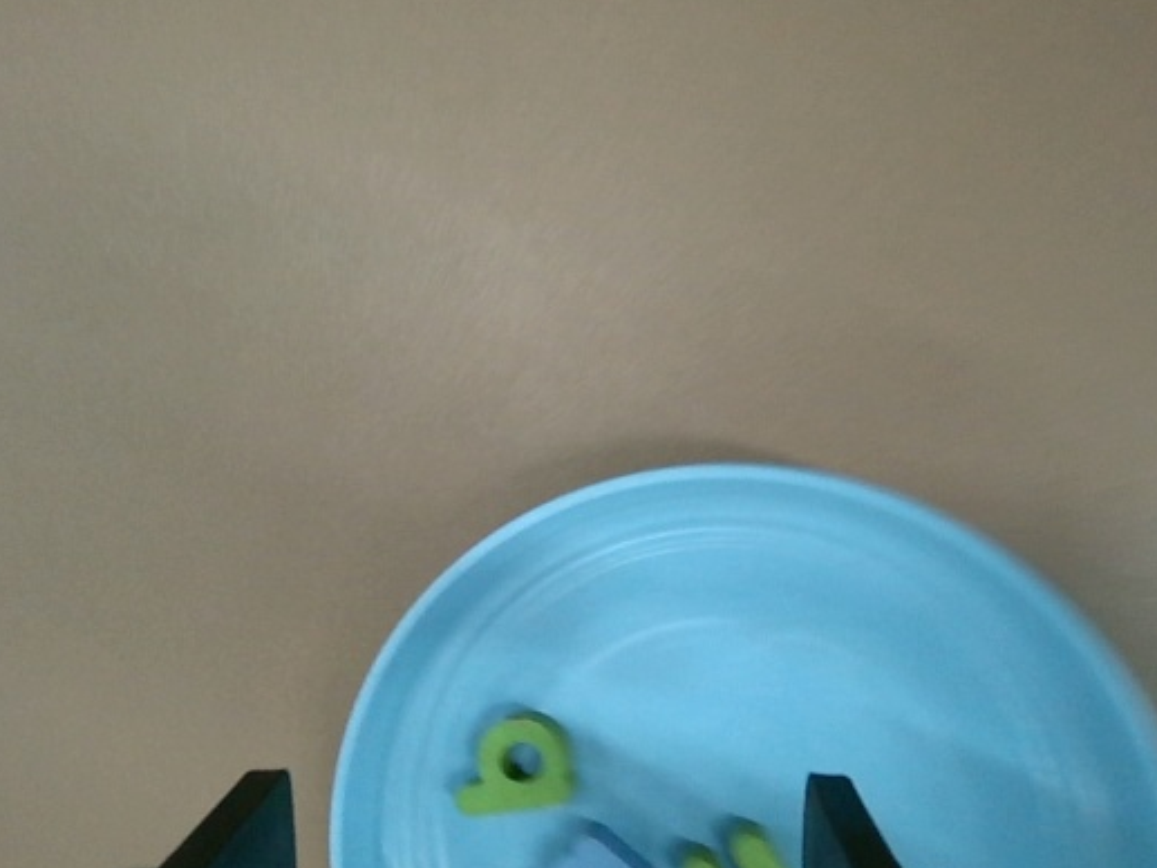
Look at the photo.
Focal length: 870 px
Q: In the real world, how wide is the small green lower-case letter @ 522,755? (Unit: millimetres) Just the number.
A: 25
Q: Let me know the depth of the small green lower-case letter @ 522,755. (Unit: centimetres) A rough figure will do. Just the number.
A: 23
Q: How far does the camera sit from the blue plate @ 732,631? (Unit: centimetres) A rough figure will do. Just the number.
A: 22
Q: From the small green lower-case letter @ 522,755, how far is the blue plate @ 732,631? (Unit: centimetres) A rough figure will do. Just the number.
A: 7
